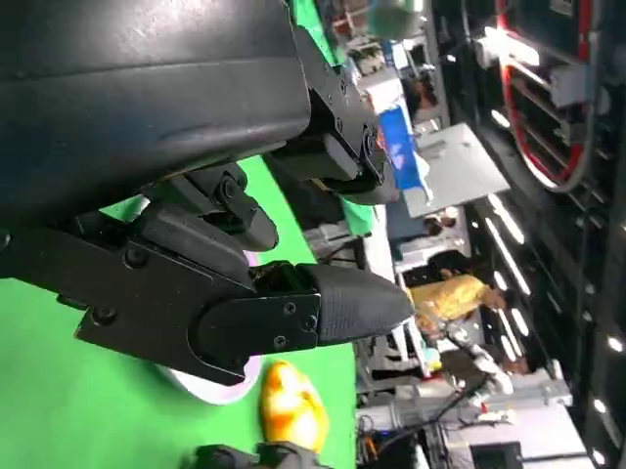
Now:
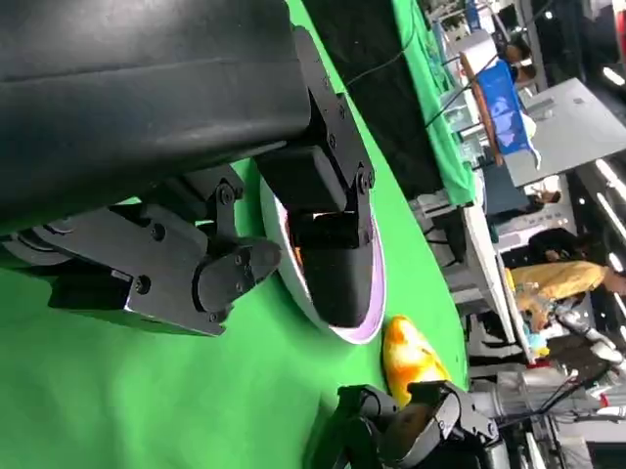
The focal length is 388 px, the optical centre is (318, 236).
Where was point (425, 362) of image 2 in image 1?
[301, 407]
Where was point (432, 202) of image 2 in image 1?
[335, 231]
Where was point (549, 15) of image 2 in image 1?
[451, 58]
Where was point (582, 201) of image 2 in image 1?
[475, 225]
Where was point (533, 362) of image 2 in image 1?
[428, 374]
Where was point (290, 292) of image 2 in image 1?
hidden
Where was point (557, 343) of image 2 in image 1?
[448, 356]
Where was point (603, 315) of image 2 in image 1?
[489, 326]
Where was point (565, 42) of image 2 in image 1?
[464, 84]
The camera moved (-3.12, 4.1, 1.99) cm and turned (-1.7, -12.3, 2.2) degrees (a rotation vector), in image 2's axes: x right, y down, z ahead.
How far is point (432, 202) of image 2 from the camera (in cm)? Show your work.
In image 1: (335, 231)
Lens distortion: small
With the camera's turn undone = (335, 231) rotated by (1.7, 12.3, -2.2) degrees = (420, 217)
Parallax in y = 217 − 202 = 15 px
Pixels from centre = 217 − 236 = -19 px
Depth = (focal length × move down − pixels from centre × move ahead) ÷ parallax = (388 × 4.1 − (-19) × 1.99) ÷ 15 = (1590.8 − (-37.81)) ÷ 15 = 1628.61 ÷ 15 = 108.6 cm
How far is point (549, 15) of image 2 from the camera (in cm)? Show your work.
In image 1: (451, 58)
Lens distortion: small
With the camera's turn undone = (451, 58) rotated by (1.7, 12.3, -2.2) degrees = (548, 17)
Parallax in y = 17 − 15 = 2 px, too small to triangulate
Depth by eye ≈ 513.2 cm
